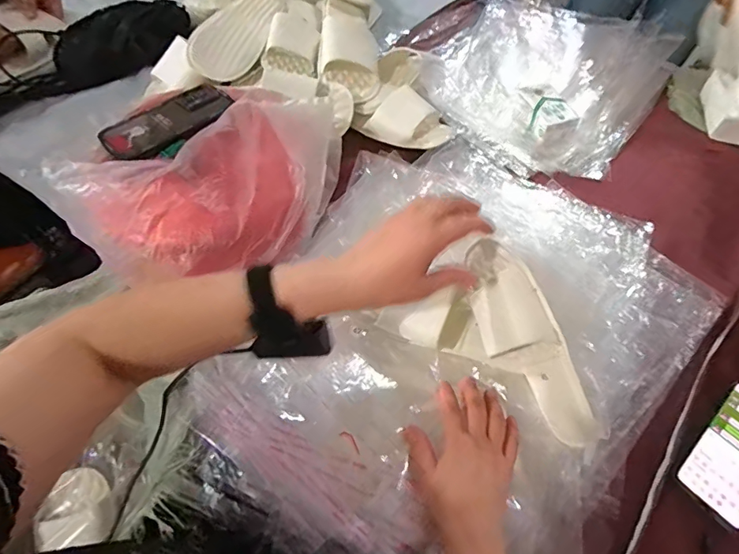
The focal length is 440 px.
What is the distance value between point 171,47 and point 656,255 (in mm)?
877

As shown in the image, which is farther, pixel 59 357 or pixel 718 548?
pixel 718 548

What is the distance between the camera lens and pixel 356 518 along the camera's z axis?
1.426 ft

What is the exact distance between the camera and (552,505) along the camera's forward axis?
1.460 feet

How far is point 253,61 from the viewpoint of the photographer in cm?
78.9

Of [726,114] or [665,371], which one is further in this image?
[726,114]

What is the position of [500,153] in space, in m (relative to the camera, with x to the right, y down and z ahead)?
(0.223, -0.208, 0.731)

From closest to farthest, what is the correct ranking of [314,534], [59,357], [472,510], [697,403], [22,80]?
[59,357]
[472,510]
[314,534]
[697,403]
[22,80]

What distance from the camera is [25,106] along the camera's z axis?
33.13 inches

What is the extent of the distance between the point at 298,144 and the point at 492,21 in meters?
0.586

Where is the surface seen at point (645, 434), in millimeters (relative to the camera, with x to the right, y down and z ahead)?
(315, 180, 483)

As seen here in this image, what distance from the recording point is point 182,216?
0.519 m

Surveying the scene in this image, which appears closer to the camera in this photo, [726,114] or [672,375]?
[672,375]

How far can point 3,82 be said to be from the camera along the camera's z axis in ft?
2.800

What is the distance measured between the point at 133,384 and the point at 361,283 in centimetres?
20.6

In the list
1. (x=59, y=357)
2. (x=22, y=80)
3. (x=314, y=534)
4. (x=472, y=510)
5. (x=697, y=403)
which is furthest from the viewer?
(x=22, y=80)

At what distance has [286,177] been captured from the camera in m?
0.551

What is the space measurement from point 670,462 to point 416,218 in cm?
39.3

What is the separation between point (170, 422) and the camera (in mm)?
567

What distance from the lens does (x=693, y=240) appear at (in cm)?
63.7

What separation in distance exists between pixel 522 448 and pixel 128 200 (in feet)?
1.672

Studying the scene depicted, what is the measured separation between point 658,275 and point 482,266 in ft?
1.014

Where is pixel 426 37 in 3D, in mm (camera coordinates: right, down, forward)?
(125, -513, 945)
